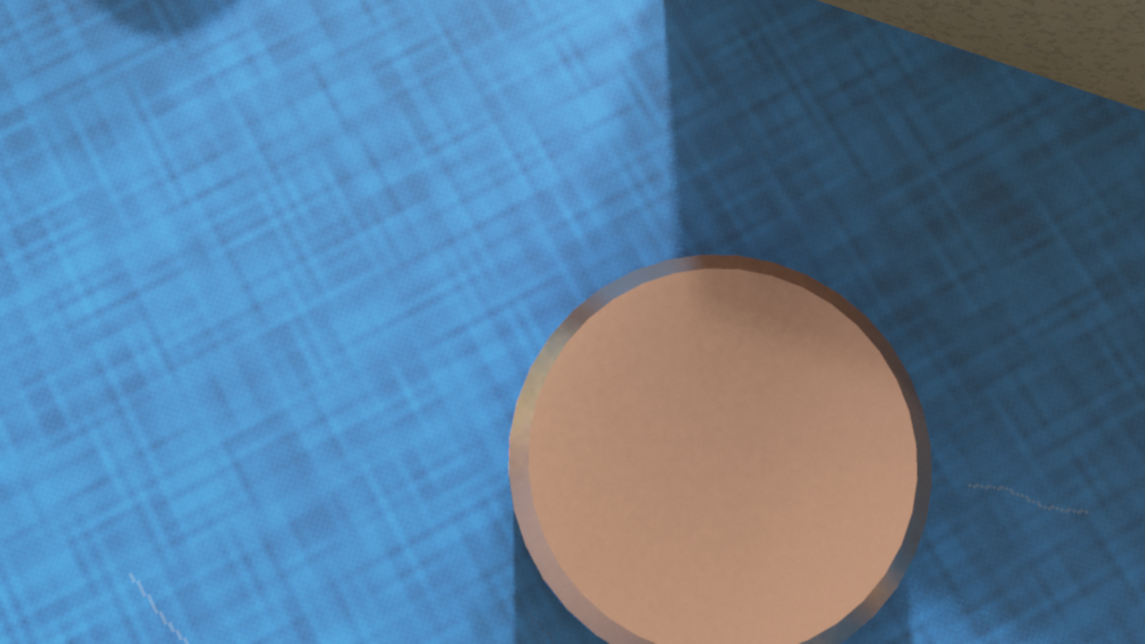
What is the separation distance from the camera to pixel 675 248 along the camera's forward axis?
312 mm

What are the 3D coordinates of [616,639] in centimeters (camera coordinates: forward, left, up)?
(26.2, -0.9, -6.1)

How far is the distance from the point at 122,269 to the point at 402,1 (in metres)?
0.091

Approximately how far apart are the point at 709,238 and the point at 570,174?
36mm

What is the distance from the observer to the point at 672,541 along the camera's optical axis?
263mm

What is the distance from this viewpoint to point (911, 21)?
31.9cm

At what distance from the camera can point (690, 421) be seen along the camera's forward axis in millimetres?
268

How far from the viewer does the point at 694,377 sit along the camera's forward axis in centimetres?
27.0

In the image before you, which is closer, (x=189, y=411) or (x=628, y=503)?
(x=628, y=503)

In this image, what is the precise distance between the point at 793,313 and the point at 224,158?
0.138 metres

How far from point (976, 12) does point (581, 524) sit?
0.483ft

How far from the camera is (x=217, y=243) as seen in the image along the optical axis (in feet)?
1.022

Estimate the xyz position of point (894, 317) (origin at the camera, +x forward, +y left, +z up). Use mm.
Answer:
(309, -74, 1)

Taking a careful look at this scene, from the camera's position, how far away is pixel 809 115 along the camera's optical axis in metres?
0.319

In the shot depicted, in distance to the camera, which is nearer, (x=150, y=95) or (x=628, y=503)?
(x=628, y=503)

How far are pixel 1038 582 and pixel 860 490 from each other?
6.0cm

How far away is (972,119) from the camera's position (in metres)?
0.320

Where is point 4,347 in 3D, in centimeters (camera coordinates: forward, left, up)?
(30.6, 12.8, -0.6)

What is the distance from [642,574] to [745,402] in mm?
40

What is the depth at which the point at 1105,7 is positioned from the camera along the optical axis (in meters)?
0.285

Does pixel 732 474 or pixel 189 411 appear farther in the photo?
pixel 189 411
